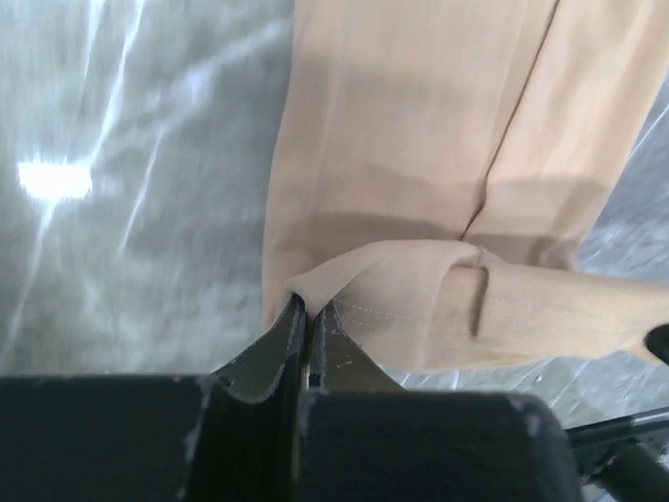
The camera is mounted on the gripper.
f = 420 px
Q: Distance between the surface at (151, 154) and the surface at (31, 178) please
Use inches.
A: Approx. 1.8 in
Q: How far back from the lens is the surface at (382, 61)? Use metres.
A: Approx. 0.192 m
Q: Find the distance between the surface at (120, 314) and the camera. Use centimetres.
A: Approx. 19.8 cm
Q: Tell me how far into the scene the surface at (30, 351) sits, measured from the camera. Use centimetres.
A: Approx. 19.0 cm
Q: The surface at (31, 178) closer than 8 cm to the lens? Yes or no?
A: No
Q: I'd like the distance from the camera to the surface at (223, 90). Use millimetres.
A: Approx. 174 mm
